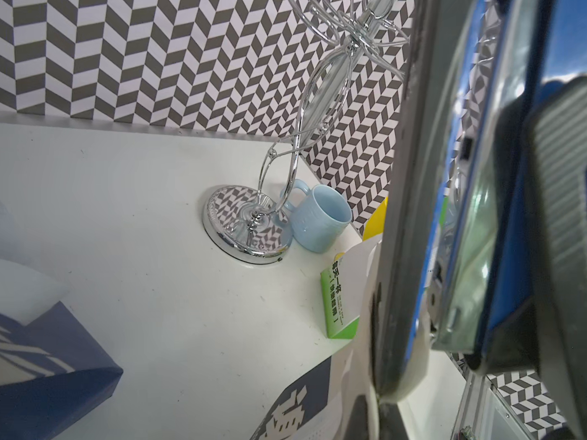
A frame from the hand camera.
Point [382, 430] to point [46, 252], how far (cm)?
40.8 cm
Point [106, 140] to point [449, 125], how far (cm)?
54.2 cm
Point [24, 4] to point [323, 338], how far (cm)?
51.3 cm
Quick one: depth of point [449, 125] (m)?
0.055 m
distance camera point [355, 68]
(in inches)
27.1 in
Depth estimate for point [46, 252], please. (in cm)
36.9 cm
